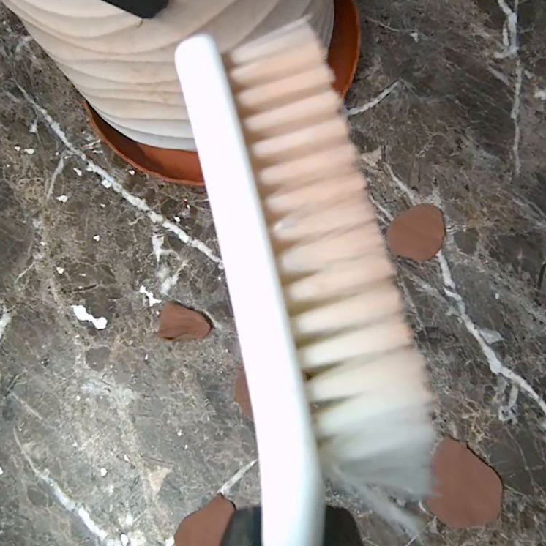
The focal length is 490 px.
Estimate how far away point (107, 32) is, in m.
0.234
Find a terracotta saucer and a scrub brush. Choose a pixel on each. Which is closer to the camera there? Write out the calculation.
Terracotta saucer: at (171, 165), depth ≈ 35.5 cm
Scrub brush: at (259, 174), depth ≈ 9.5 cm
Compare the depths: 9.5 < 35.5
Closer to the camera: scrub brush
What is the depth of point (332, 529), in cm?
8.3
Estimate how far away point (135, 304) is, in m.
0.344
